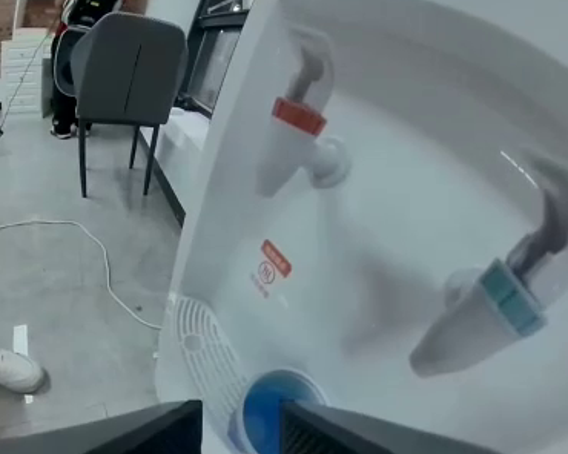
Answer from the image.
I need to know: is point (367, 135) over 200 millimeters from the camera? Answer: Nope.
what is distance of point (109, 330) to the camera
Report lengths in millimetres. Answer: 520 millimeters.
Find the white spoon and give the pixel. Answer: The camera can't see the white spoon from here.
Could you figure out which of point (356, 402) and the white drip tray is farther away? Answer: The white drip tray.
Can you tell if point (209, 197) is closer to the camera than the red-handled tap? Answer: Nope.
